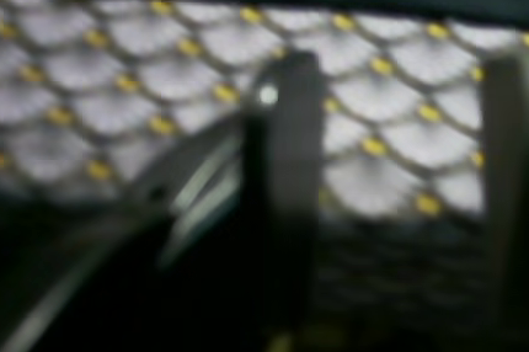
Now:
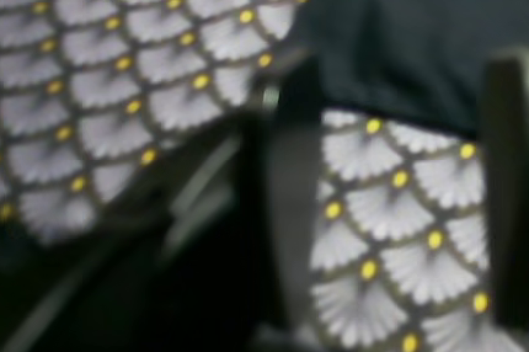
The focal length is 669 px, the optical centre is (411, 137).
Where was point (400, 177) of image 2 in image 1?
[185, 45]
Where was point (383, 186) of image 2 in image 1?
[169, 55]
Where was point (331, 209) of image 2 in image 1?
[119, 82]
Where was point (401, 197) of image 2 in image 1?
[187, 62]
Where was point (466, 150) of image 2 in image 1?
[248, 14]
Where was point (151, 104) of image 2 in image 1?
out of view
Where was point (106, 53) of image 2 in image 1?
out of view
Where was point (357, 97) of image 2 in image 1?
out of view
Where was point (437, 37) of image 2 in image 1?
out of view
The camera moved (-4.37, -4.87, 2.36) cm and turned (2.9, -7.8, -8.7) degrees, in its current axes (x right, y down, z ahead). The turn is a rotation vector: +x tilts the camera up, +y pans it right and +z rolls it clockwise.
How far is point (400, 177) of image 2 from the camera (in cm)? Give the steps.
In image 1: (185, 45)
Lens distortion: small
Corrected for the turn = (185, 45) rotated by (-2.9, 7.8, 8.7) degrees = (297, 57)
Shift in y = 57 − 177 = -120 px
Pixels from centre = 57 − 137 = -80 px
Depth = (focal length × move down − pixels from centre × move ahead) ÷ shift = (669 × (-4.87) − (-80) × 2.36) ÷ (-120) = (-3258.03 − (-188.8)) ÷ (-120) = -3069.23 ÷ (-120) = 25.6 cm
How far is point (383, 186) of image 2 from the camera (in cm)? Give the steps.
In image 1: (169, 55)
Lens distortion: small
Corrected for the turn = (169, 55) rotated by (-2.9, 7.8, 8.7) degrees = (280, 64)
Shift in y = 64 − 186 = -122 px
Pixels from centre = 64 − 137 = -73 px
Depth = (focal length × move down − pixels from centre × move ahead) ÷ shift = (669 × (-4.87) − (-73) × 2.36) ÷ (-122) = (-3258.03 − (-172.28)) ÷ (-122) = -3085.75 ÷ (-122) = 25.3 cm
